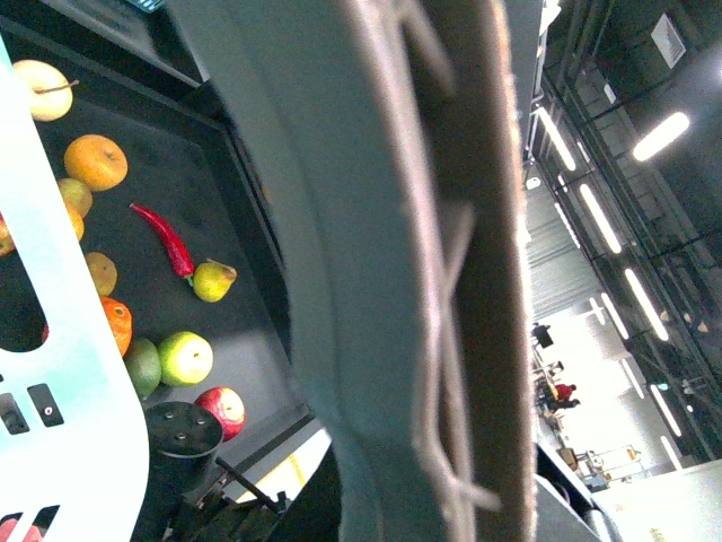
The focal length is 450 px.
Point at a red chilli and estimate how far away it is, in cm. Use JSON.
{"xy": [182, 262], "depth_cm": 76.0}
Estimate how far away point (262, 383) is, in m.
0.841
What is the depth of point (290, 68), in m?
0.064
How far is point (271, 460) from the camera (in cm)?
71.3
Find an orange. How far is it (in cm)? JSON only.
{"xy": [96, 163], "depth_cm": 63.5}
